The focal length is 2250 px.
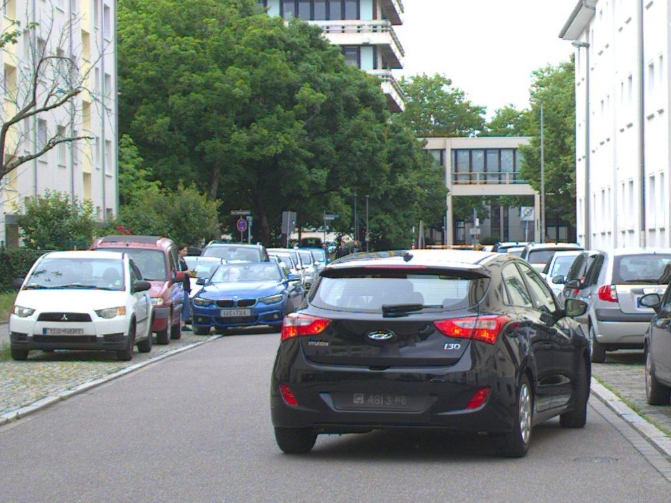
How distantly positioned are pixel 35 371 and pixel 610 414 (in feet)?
33.1

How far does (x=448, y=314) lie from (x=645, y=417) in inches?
189

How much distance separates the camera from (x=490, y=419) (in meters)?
15.0

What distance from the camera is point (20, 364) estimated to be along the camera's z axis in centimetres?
2911

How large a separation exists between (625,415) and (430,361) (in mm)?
5130

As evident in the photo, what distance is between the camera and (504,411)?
49.1ft

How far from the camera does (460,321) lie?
15.1 metres

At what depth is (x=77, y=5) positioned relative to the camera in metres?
80.4

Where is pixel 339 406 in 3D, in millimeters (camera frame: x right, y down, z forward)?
(27, 1037, 15142)

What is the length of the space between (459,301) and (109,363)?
1462 cm

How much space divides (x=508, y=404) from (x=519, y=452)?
0.54 m

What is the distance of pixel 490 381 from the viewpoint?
15026mm

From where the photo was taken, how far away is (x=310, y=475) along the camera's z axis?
14613mm

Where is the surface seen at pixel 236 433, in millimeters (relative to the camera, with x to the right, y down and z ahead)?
(-785, 1439, 17920)

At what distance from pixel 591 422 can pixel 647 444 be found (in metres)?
1.10

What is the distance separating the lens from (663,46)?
6353 centimetres

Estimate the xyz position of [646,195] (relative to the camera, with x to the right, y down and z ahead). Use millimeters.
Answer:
(9313, -1661, 67093)

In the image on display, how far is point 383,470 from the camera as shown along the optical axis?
48.8 feet
